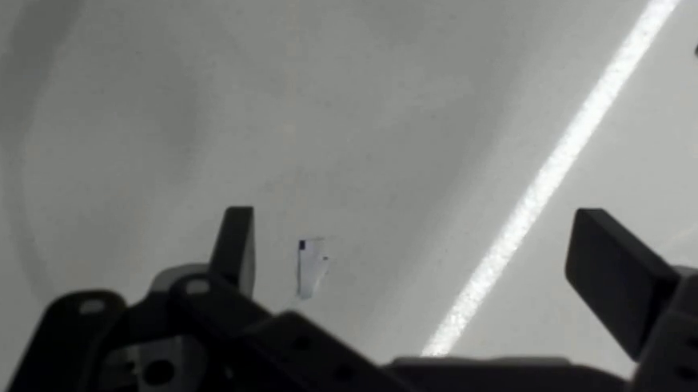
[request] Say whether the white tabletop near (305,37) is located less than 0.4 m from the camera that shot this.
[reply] yep
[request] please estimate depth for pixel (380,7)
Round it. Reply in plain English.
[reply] Pixel (380,7) sits 0.18 m from the camera.
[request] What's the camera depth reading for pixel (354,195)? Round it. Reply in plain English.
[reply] The scene depth at pixel (354,195) is 0.20 m.
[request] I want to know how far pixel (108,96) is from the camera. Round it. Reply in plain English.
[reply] The camera sees pixel (108,96) at a depth of 0.18 m.
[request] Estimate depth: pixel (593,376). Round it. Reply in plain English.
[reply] The camera sees pixel (593,376) at a depth of 0.10 m.
